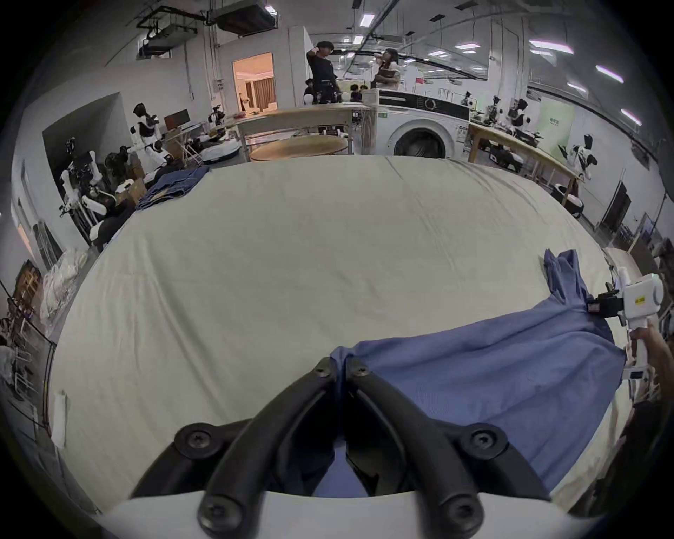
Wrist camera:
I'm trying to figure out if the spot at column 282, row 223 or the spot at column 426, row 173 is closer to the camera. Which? The spot at column 282, row 223.
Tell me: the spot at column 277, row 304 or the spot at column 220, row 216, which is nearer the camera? The spot at column 277, row 304.
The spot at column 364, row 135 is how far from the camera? 104.8 centimetres.
